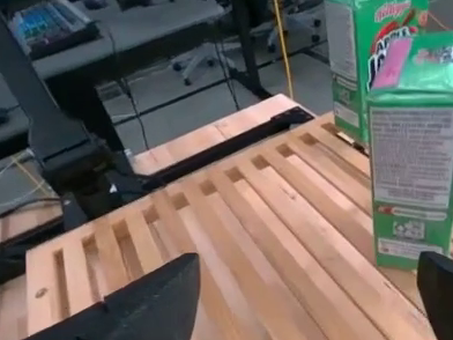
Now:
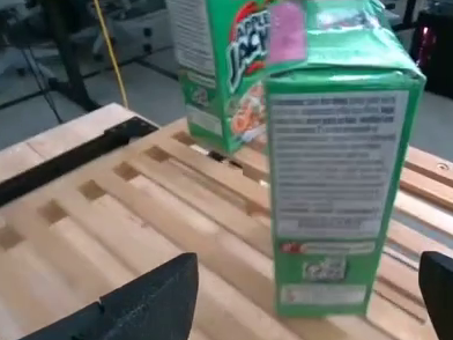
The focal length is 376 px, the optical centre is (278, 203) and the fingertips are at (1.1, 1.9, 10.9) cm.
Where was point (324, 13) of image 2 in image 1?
[423, 48]
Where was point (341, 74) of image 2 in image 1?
[415, 96]
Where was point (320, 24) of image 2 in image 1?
[418, 57]
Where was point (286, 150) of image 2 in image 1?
[379, 142]
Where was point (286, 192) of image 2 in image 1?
[380, 170]
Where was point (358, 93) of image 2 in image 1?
[426, 108]
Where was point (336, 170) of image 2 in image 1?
[413, 158]
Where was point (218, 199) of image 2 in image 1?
[348, 176]
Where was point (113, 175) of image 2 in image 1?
[276, 152]
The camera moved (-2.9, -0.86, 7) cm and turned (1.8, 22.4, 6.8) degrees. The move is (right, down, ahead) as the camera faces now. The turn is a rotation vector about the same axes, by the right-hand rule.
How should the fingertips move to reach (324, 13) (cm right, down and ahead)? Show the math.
In image 1: (423, 48)
Lens distortion: small
Corrected for the turn = (423, 48) rotated by (-1.8, -22.4, -6.8) degrees = (252, 64)
Shift in x = 252 - 324 = -72 px
Pixels from centre = 252 - 278 = -26 px
Depth = (focal length × move right - pixels from centre × move ahead) / shift = (376 × (-2.9) - (-26) × 7) / (-72) = (-1090.4 - (-182)) / (-72) = -908.4 / (-72) = 12.6 cm
Right of the camera = (x - centre x) × depth / focal length = (324 - 278) × 12.6 / 376 = 1.5 cm
Down from the camera = (y - centre y) × depth / focal length = (13 - 203) × 12.6 / 376 = -6.4 cm
Offset = (right, down, depth) - fingertips = (1.5, -6.4, 12.6) - (1.1, 1.9, 10.9) = (0.4, -8.3, 1.7) cm
Between the fingers? no
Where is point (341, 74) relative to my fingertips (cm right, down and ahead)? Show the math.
In image 1: (415, 96)
Lens distortion: small
Corrected for the turn = (415, 96) rotated by (-1.8, -22.4, -6.8) degrees = (250, 108)
Shift in x = 250 - 341 = -91 px
Pixels from centre = 250 - 278 = -28 px
Depth = (focal length × move right - pixels from centre × move ahead) / shift = (376 × (-2.9) - (-28) × 7) / (-91) = (-1090.4 - (-196)) / (-91) = -894.4 / (-91) = 9.8 cm
Right of the camera = (x - centre x) × depth / focal length = (341 - 278) × 9.8 / 376 = 1.6 cm
Down from the camera = (y - centre y) × depth / focal length = (74 - 203) × 9.8 / 376 = -3.4 cm
Offset = (right, down, depth) - fingertips = (1.6, -3.4, 9.8) - (1.1, 1.9, 10.9) = (0.5, -5.3, -1.1) cm
Between the fingers? no
